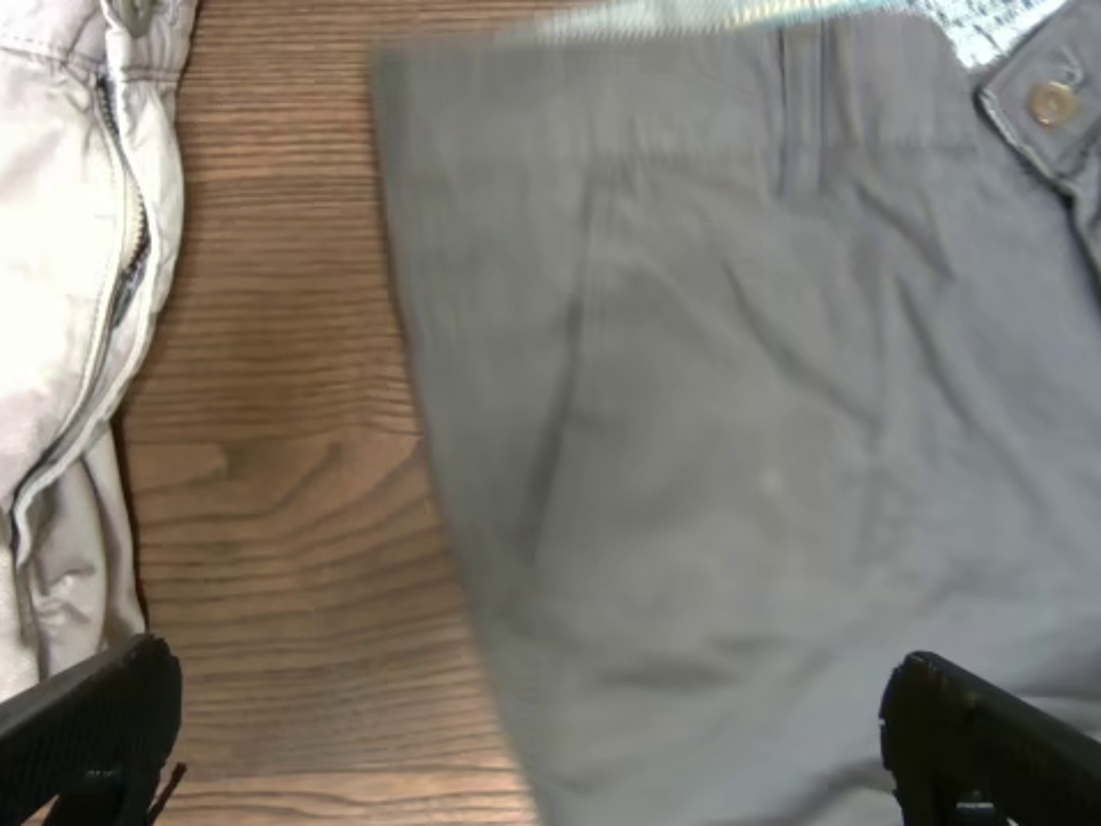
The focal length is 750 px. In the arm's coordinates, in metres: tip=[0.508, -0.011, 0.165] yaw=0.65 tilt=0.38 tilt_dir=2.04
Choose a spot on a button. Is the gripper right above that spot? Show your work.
Button: pixel (1051, 95)
Spot straight below the gripper: (499, 471)
Offset right in the image: about 0.197 m
Offset up in the image: about 0.135 m
Image right, in the arm's axes = (cos(yaw), sin(yaw)) = (cos(0.65), sin(0.65)) = (0.796, 0.605)
Image up, in the arm's axes = (-sin(yaw), cos(yaw)) = (-0.605, 0.796)
Move = offset right * image right + offset up * image up = 0.197 * (0.796, 0.605) + 0.135 * (-0.605, 0.796) = (0.075, 0.227) m
Target = tip + move = (0.508, -0.011) + (0.075, 0.227) = (0.583, 0.216) m
Distance to move = sqrt(0.075^2 + 0.227^2) = 0.239 m
Lined up (within 0.02 m)? 0.239 >= 0.02, so no
